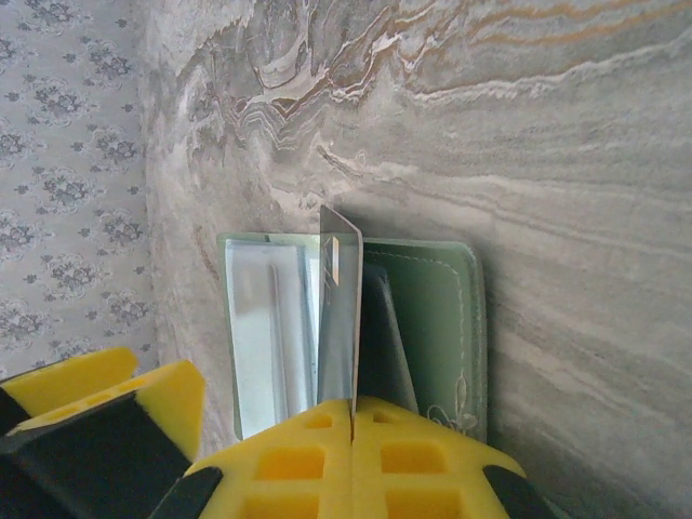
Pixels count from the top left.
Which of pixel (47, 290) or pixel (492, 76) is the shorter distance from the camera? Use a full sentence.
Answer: When pixel (47, 290) and pixel (492, 76) are compared by distance to the camera, the closer is pixel (492, 76).
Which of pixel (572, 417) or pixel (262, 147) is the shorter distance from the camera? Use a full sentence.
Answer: When pixel (572, 417) and pixel (262, 147) are compared by distance to the camera, the closer is pixel (572, 417).
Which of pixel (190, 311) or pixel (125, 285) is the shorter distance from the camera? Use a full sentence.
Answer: When pixel (190, 311) and pixel (125, 285) are compared by distance to the camera, the closer is pixel (190, 311).
